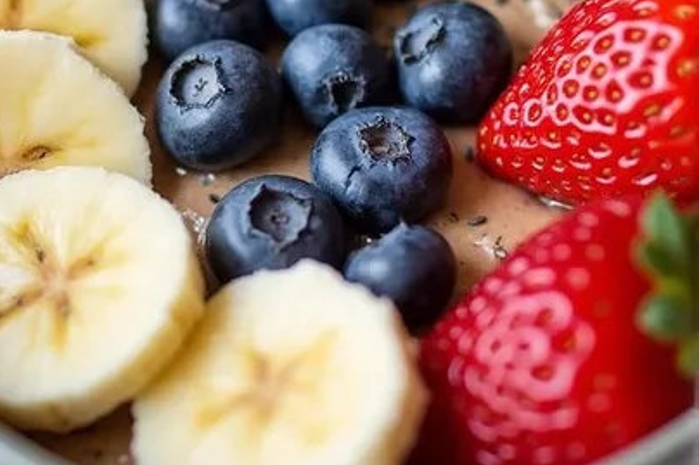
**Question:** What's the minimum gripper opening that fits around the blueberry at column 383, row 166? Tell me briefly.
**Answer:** The width of the blueberry at column 383, row 166 is 0.6 in.

